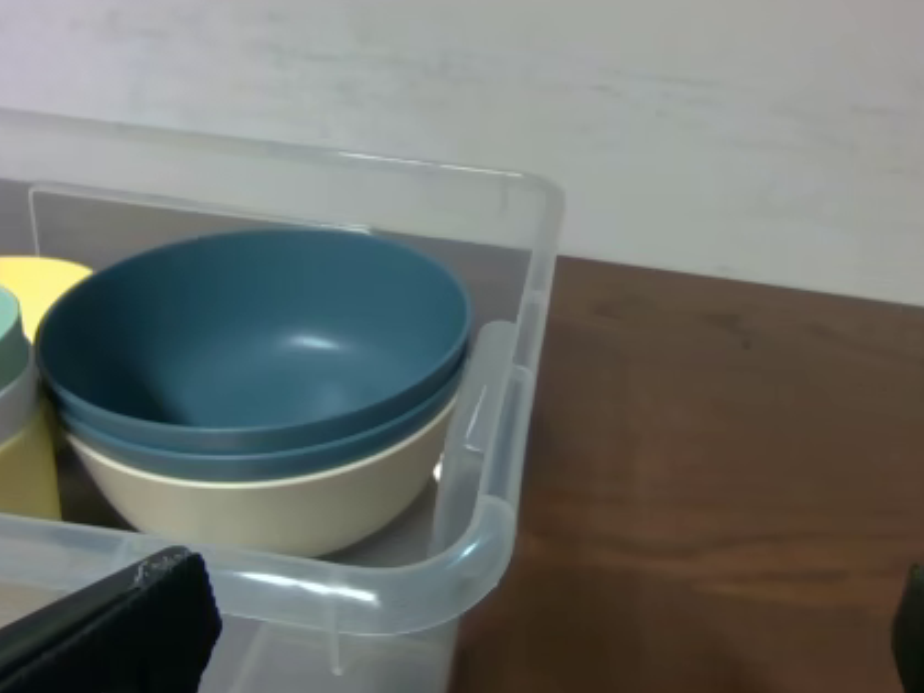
Operator: Is the blue bowl at (249, 344) leftwards compared to the claw? Return JSON.
Robot: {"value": true}
Operator: Is the yellow bowl at (5, 480) less than 15 centimeters from where the fingers end? Return JSON.
Robot: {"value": false}
Operator: How far should the end effector advance along its axis to be level with the blue bowl at (249, 344)? [cm] Round it. Return JSON.
Robot: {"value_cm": 25}
